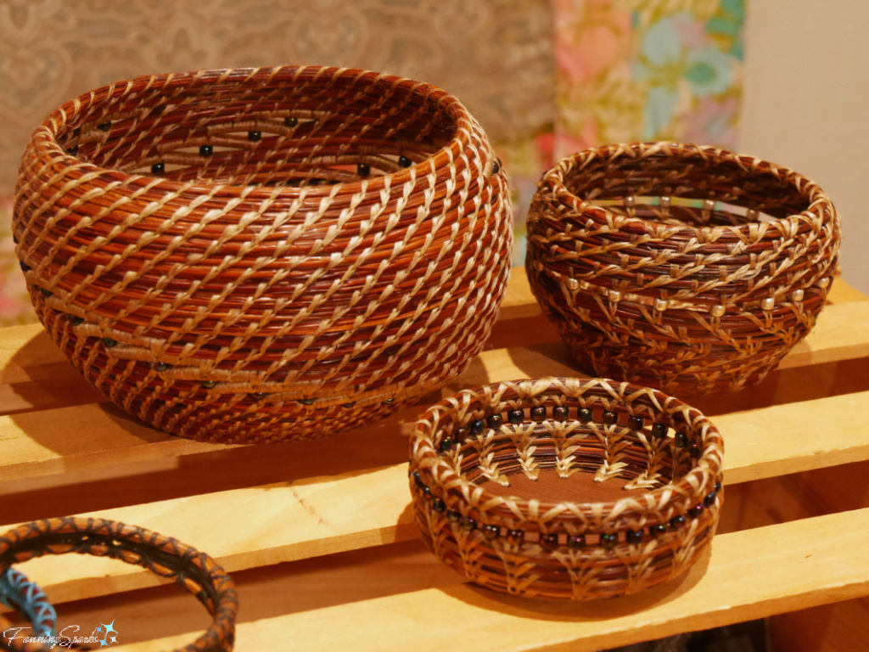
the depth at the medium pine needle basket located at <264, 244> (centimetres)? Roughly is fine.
66 cm
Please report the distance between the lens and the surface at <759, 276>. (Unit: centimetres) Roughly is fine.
74 cm
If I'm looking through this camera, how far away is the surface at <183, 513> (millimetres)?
734 mm
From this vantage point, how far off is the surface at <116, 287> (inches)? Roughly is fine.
27 in
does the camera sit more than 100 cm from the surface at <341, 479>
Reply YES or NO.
NO
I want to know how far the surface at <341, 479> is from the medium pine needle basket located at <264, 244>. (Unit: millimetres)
150 mm
